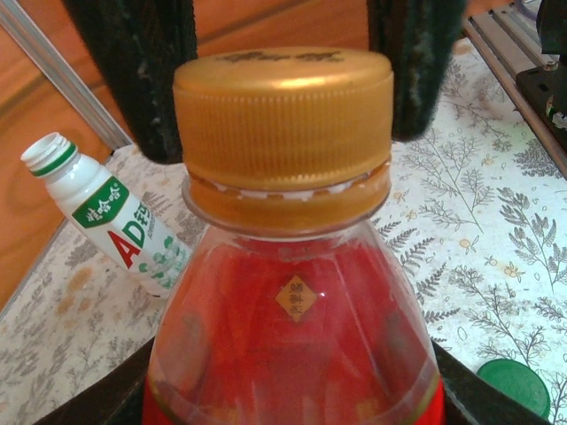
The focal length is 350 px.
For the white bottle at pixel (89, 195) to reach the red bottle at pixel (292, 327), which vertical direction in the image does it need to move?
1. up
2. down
2.
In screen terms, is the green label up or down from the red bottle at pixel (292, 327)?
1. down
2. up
2.
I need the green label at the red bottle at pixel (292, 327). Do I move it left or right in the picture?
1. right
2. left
1.
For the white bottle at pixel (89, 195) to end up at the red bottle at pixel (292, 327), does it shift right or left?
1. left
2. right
2.
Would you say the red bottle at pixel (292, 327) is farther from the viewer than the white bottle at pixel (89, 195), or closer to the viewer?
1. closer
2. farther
1.
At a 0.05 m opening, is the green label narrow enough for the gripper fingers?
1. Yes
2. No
1.
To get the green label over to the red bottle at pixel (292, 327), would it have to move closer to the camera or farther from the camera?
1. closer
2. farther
1.
